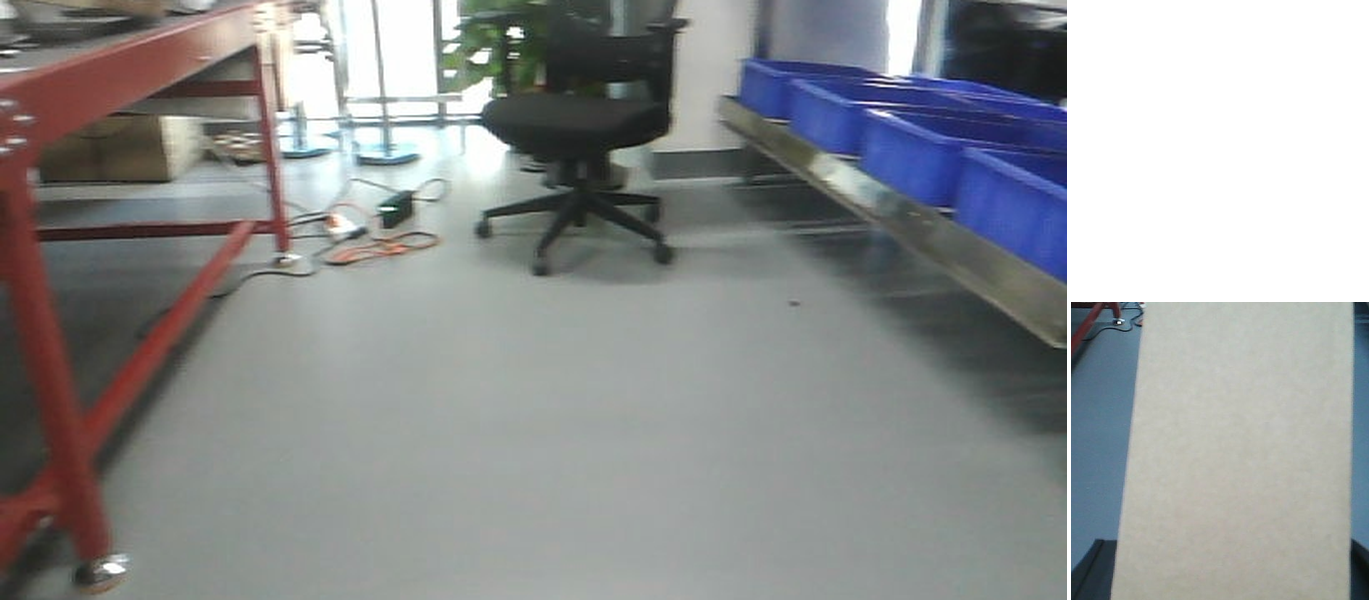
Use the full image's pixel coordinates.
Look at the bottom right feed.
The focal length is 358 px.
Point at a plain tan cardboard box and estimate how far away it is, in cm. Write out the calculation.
Pixel: (1239, 469)
Opposite edges: (1126, 474), (1350, 477)
Span in pixels = √((1350 − 1126)² + (477 − 474)²) = 224 px
Physical span ≈ 4.9 cm
Depth = focal length × physical span / span in pixels = 358 × 4.9 / 224 = 7.8 cm
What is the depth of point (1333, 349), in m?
0.084
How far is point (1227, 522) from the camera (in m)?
0.078
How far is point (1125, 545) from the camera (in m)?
0.078
